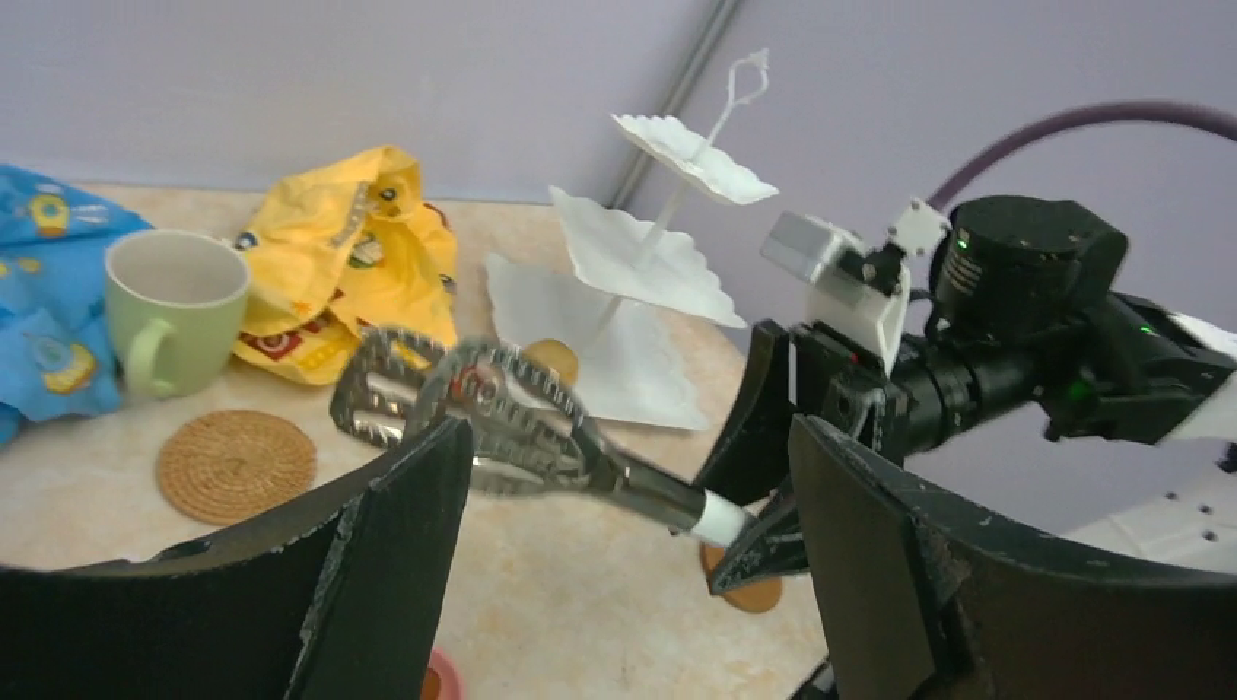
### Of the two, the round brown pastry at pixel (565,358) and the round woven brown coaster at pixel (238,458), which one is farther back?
the round brown pastry

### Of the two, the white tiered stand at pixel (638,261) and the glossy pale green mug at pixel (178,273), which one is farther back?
the white tiered stand

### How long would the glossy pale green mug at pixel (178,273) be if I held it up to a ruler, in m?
about 0.118 meters

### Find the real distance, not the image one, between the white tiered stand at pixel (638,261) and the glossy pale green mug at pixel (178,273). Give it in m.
about 0.402 meters

